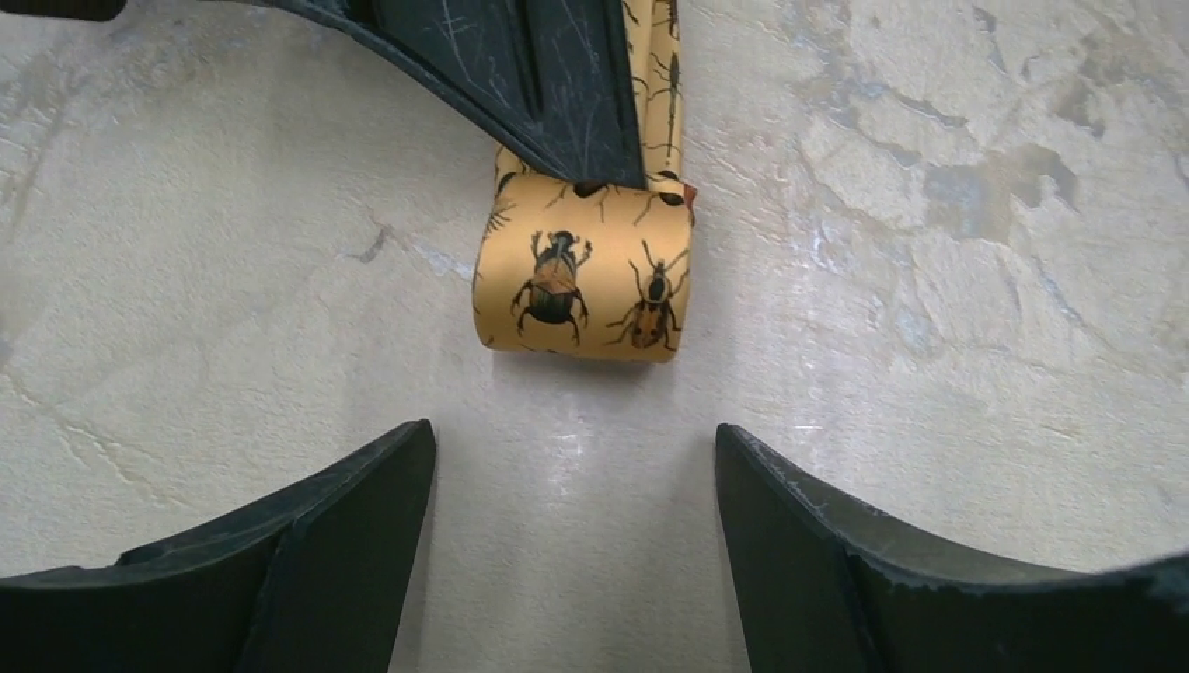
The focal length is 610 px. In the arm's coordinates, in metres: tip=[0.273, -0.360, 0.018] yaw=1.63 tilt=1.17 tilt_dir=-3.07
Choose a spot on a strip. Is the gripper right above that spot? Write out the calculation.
Strip: pixel (579, 286)
Going straight down, the gripper lands at: (574, 443)
Offset right in the image ≈ 0.003 m
Offset up in the image ≈ 0.028 m
Image right, in the arm's axes = (cos(yaw), sin(yaw)) = (cos(1.63), sin(1.63)) = (-0.059, 0.998)
Image up, in the arm's axes = (-sin(yaw), cos(yaw)) = (-0.998, -0.059)
Move = offset right · image right + offset up · image up = 0.003 · (-0.059, 0.998) + 0.028 · (-0.998, -0.059) = (-0.028, 0.001) m
New position = tip + move = (0.273, -0.360) + (-0.028, 0.001) = (0.245, -0.359) m
Length of the move = √((-0.028)² + 0.001²) = 0.028 m
Lined up (within 0.02 m)? 0.028 ≥ 0.02, so no
